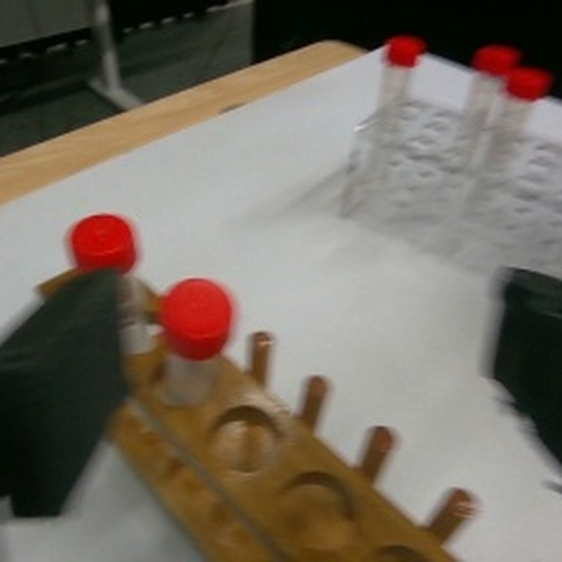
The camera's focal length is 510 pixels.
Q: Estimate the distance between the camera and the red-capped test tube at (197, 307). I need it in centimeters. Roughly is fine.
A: 14 centimeters
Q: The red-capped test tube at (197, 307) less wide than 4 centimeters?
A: yes
